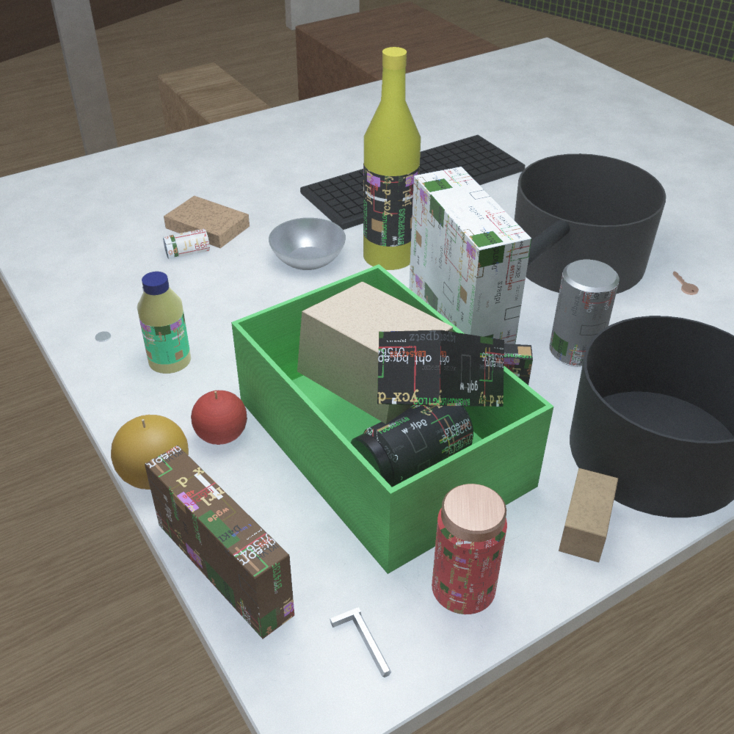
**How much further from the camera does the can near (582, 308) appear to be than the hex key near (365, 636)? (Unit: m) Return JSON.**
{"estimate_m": 0.235}

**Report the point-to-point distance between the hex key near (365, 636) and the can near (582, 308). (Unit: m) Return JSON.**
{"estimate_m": 0.469}

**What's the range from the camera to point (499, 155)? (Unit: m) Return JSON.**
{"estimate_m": 1.483}

